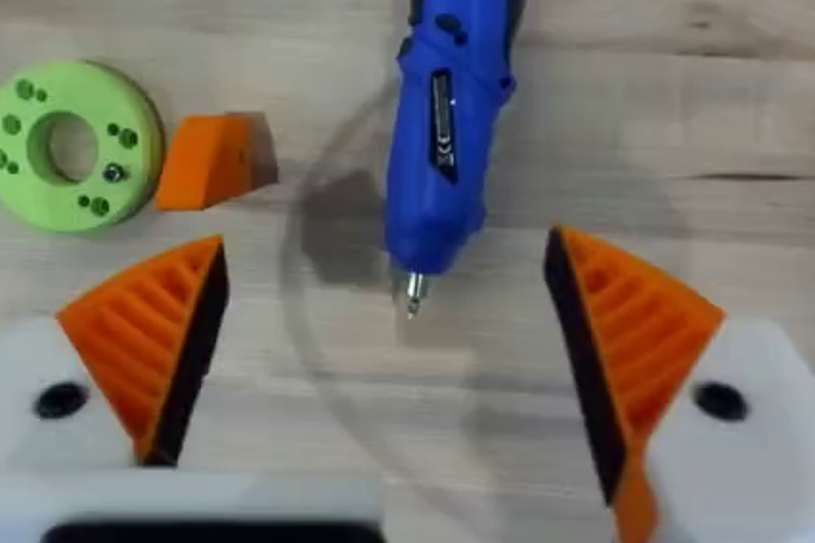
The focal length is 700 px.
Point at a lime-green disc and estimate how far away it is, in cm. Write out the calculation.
Position in the image: (52, 90)
Endpoints: (71, 62), (71, 232)
Span in the image = 232 − 62 = 170 px
Physical span ≈ 8.6 cm
Depth = focal length × physical span ÷ span in the image = 700 × 8.6 ÷ 170 = 35.4 cm
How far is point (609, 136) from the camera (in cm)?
35.5
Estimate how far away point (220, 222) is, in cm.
37.3
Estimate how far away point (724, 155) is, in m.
0.353
